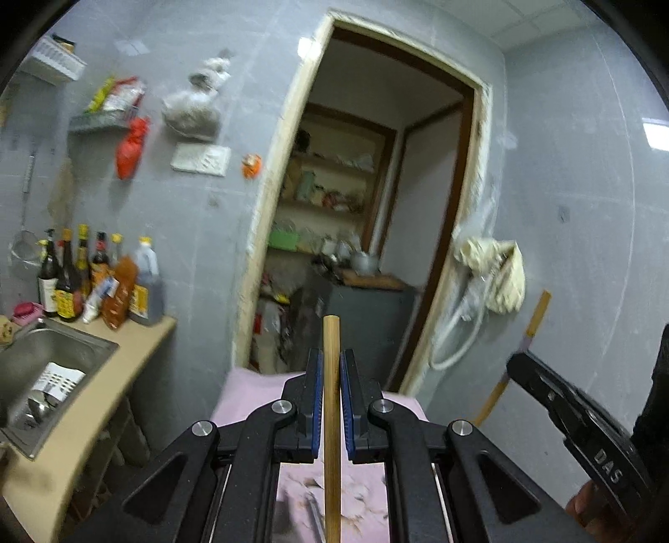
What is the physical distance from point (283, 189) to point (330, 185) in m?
0.40

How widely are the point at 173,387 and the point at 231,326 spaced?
36.5cm

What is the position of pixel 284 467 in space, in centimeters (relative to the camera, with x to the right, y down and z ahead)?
(-7.8, 29.6, 35.4)

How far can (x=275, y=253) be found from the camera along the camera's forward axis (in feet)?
6.79

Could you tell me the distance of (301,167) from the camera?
74.73 inches

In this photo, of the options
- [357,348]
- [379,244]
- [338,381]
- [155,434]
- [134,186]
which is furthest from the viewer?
[379,244]

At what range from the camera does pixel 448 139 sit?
1.22 m

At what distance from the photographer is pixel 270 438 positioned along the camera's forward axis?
0.209 feet

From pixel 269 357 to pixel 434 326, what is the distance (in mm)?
1238

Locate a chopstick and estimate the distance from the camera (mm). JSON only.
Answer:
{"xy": [331, 418], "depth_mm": 105}

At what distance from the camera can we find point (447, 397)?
948mm

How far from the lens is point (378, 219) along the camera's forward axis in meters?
2.00

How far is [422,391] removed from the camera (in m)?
1.03

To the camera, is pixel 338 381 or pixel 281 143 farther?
pixel 281 143

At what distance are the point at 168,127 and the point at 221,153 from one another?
0.22m

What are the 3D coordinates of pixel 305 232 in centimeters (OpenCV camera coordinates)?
(-20.7, -48.1, 206.8)

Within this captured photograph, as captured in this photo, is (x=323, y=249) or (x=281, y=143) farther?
(x=323, y=249)

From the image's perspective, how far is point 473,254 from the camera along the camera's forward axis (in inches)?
30.23

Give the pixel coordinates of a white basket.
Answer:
(59, 382)
